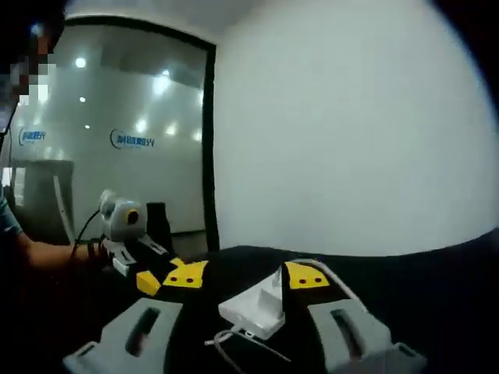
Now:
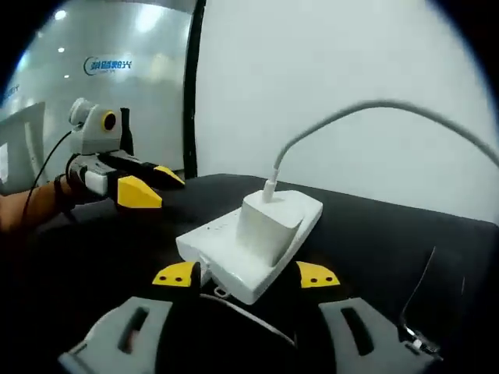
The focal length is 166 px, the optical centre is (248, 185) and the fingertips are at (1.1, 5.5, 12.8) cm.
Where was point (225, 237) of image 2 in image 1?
[251, 304]
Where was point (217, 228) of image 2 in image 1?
[244, 299]
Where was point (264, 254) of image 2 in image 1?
[275, 313]
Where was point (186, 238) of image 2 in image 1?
[226, 304]
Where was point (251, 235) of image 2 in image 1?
[266, 304]
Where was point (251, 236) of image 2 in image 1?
[266, 305]
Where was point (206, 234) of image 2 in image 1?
[237, 302]
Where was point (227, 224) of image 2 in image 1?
[251, 296]
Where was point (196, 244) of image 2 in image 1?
[232, 308]
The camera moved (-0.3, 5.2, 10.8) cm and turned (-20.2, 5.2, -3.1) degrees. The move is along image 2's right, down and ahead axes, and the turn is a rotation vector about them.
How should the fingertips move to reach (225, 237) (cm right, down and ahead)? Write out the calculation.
Same point in image 1: (251, 304)
Lens distortion: too large to triangulate
Depth by eye ~ 15.6 cm
Right of the camera ~ -2.2 cm
Down from the camera ~ 5.1 cm
From the fingertips = (right, down, depth) - fingertips = (-2.2, 5.1, 15.6) - (1.1, 5.5, 12.8) = (-3.3, -0.4, 2.8) cm
Would the fingertips close on that exact spot? no
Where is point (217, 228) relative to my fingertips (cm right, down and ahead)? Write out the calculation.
Same point in image 1: (244, 299)
Lens distortion: large, but it has little effect on this depth
Without the rotation = (244, 299) rotated by (20.2, -5.2, 3.1) degrees = (227, 227)
Parallax in x = 227 - 217 = 10 px
Pixels from centre = 227 - 248 = -21 px
Depth = (focal length * move right - pixels from centre * move ahead) / parallax = (166 * (-0.3) - (-21) * 10.8) / 10 = (-49.8 - (-226.8)) / 10 = 177 / 10 = 17.7 cm
Right of the camera ~ -3.5 cm
Down from the camera ~ 4.8 cm
From the fingertips = (right, down, depth) - fingertips = (-3.5, 4.8, 17.7) - (1.1, 5.5, 12.8) = (-4.6, -0.7, 4.9) cm
Would the fingertips close on that exact spot? no
